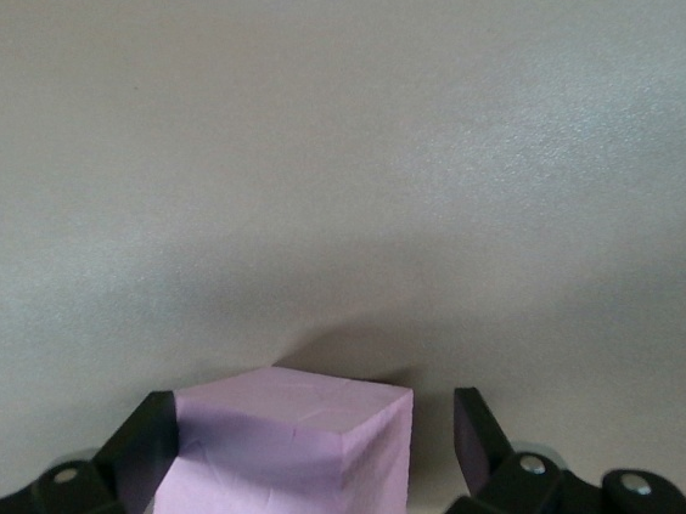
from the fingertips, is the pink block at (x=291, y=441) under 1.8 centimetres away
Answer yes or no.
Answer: no
